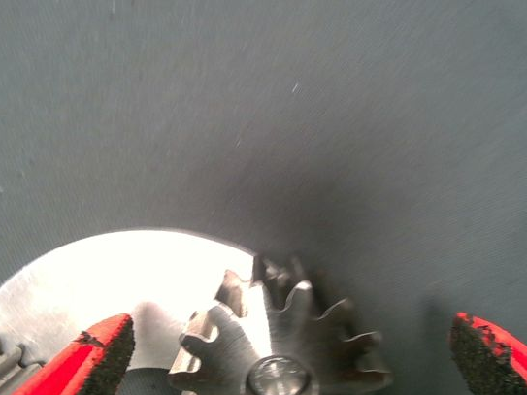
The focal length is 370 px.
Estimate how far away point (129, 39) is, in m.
0.111
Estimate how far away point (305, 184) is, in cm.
11.8
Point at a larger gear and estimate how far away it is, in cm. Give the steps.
Location: (278, 382)
Endpoints: (170, 373), (389, 373)
Apparent size = 389 - 170 = 219 px
Physical size ≈ 4.9 cm
Depth = focal length × physical size / apparent size = 370 × 4.9 / 219 = 8.3 cm
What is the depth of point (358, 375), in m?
0.083
